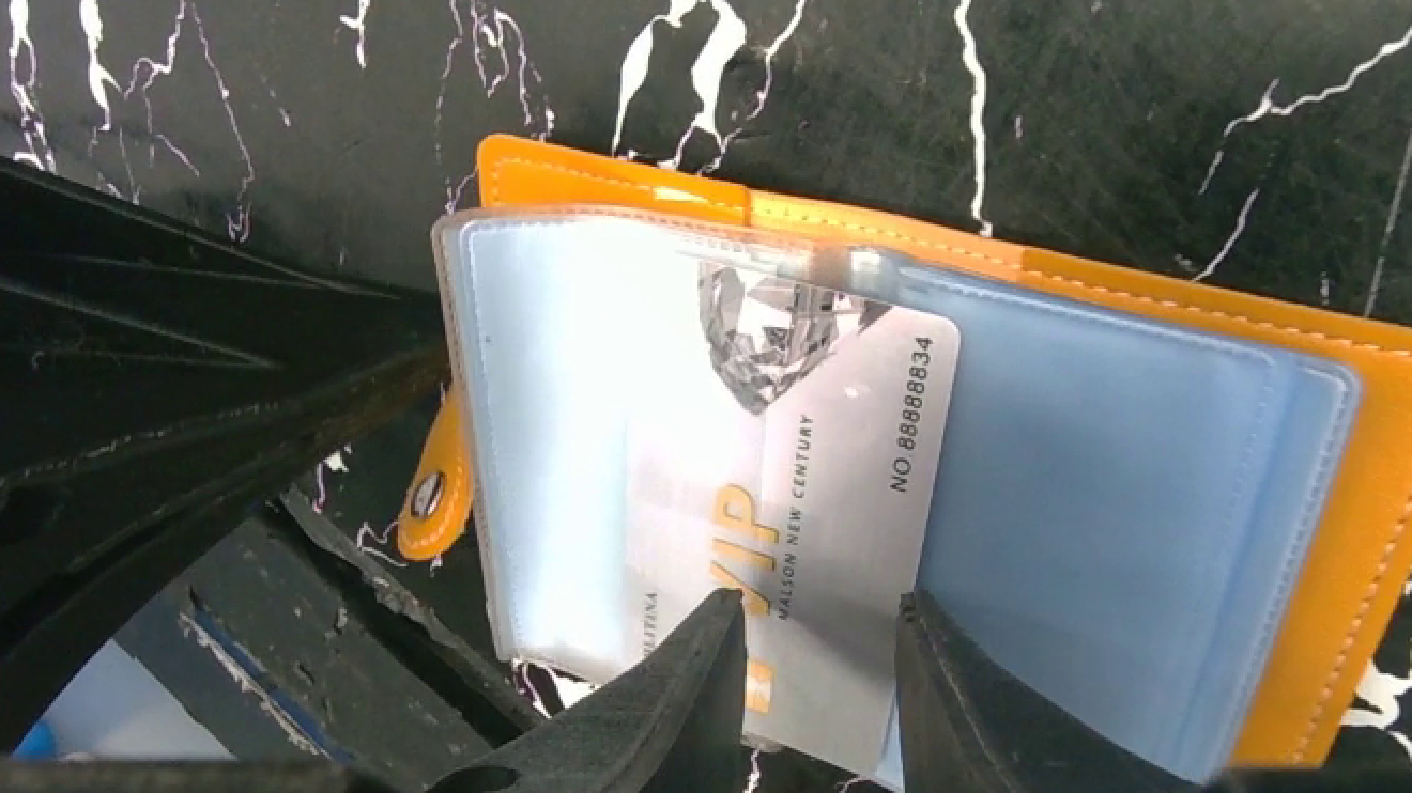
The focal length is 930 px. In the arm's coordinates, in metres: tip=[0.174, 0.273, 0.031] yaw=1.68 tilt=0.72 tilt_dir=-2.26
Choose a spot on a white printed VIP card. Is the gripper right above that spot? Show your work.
White printed VIP card: pixel (786, 422)
Spot straight below the gripper: (829, 595)
Offset right in the picture ≈ -0.007 m
Offset up in the picture ≈ 0.029 m
Picture right, in the arm's axes = (cos(yaw), sin(yaw)) = (cos(1.68), sin(1.68)) = (-0.109, 0.994)
Picture up, in the arm's axes = (-sin(yaw), cos(yaw)) = (-0.994, -0.109)
Move = offset right × picture right + offset up × picture up = -0.007 × (-0.109, 0.994) + 0.029 × (-0.994, -0.109) = (-0.028, -0.010) m
Goal = tip + move = (0.174, 0.273) + (-0.028, -0.010) = (0.146, 0.263) m
Length of the move = √((-0.028)² + (-0.010)²) = 0.030 m
Lined up (within 0.02 m)? 0.030 ≥ 0.02, so no
